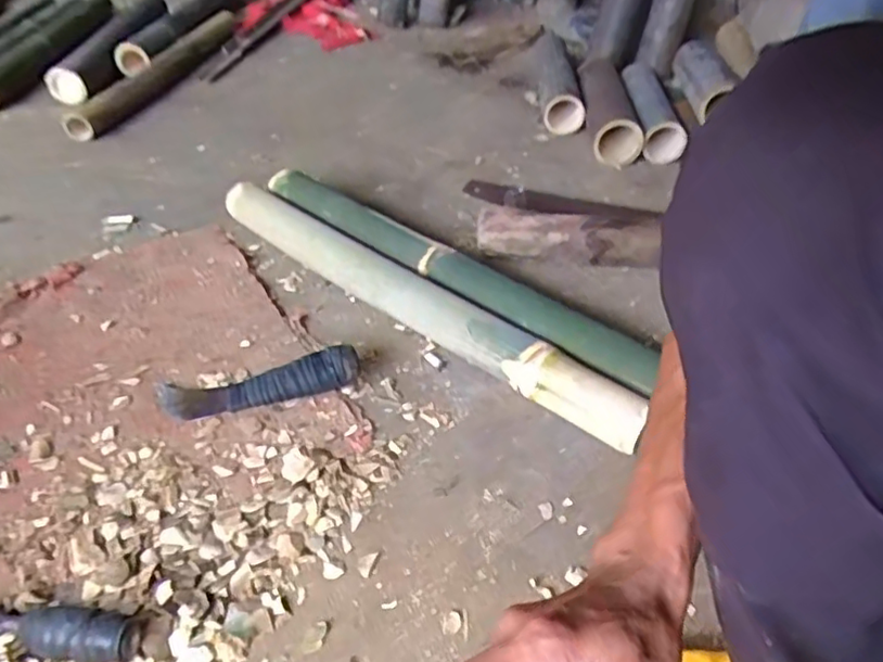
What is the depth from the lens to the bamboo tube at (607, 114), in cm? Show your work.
Edge pixels: (596, 59), (624, 167)
Real size across the view ≈ 19.1 cm
Apparent size = √((624 - 596)² + (167 - 59)²) = 112 px
Focal length ≈ 670 px
Depth = focal length · real size / apparent size = 670 · 19.1 / 112 = 114.3 cm
